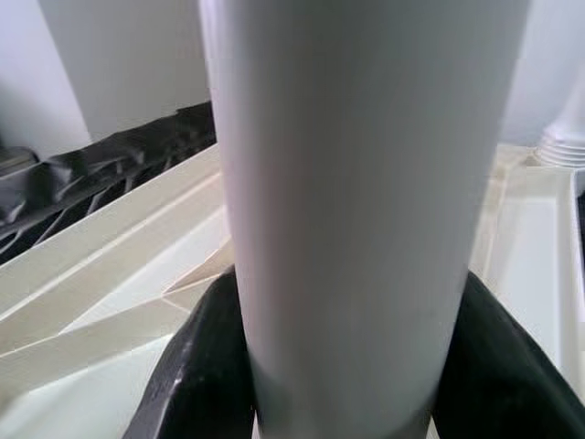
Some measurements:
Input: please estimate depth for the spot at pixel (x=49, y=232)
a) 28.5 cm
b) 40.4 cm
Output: a) 28.5 cm
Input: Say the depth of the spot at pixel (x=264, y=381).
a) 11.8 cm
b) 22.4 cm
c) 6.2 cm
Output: c) 6.2 cm
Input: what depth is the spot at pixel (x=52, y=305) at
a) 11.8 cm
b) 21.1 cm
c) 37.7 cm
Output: b) 21.1 cm
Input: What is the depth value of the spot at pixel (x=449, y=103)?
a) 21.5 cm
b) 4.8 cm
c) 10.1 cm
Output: b) 4.8 cm
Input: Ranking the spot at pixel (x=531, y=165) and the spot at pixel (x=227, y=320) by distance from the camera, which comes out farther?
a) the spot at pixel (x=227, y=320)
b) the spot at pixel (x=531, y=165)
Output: b) the spot at pixel (x=531, y=165)
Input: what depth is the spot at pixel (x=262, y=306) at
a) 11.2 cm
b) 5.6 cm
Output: b) 5.6 cm
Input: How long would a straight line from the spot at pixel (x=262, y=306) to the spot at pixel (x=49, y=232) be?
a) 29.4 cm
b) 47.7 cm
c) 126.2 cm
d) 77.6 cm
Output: a) 29.4 cm
